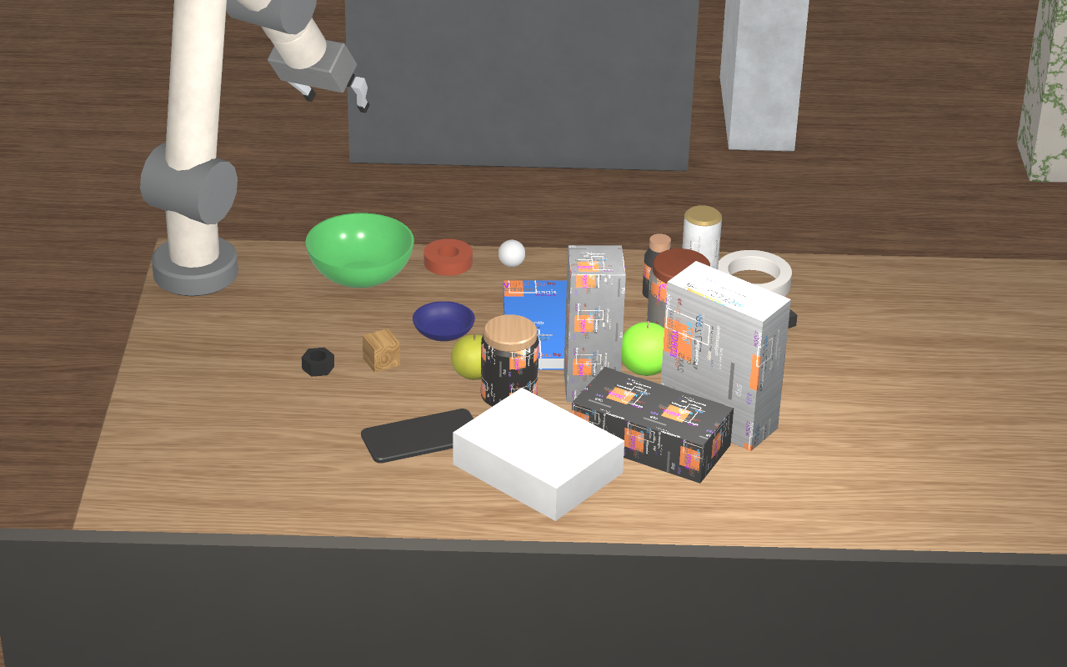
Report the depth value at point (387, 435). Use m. 2.92m
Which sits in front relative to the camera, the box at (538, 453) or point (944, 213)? the box at (538, 453)
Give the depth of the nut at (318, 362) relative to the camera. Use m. 3.04m
